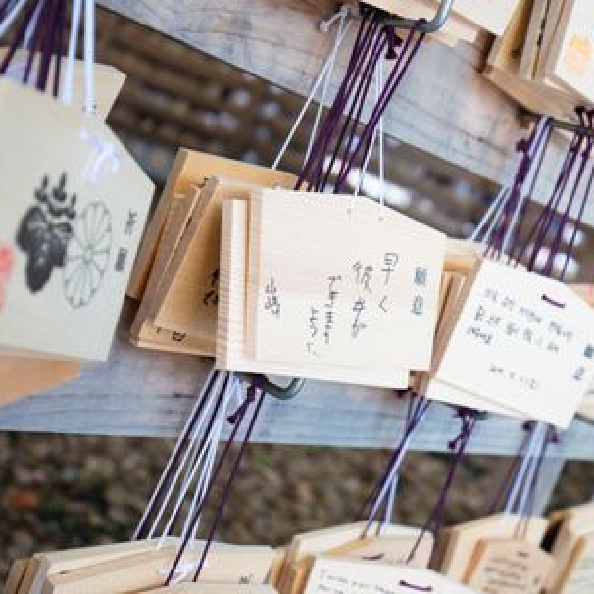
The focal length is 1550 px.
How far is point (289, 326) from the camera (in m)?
0.827
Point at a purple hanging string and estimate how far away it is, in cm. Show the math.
Location: (214, 473)
Edges: (167, 585), (249, 387)
Apparent span = sqrt((249 - 167)^2 + (585 - 387)^2) = 214 px
Actual span: about 13.1 cm
Depth = focal length * actual span / apparent span = 1550 * 13.1 / 214 = 94.9 cm
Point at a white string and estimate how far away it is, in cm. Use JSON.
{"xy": [75, 14], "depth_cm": 73.4}
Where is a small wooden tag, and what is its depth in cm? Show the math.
Location: (342, 283)
Edges: (249, 244), (434, 320)
Apparent span = sqrt((434 - 249)^2 + (320 - 244)^2) = 200 px
Actual span: about 11.0 cm
Depth = focal length * actual span / apparent span = 1550 * 11.0 / 200 = 85.2 cm
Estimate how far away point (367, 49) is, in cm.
93.0
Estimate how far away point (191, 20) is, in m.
0.867
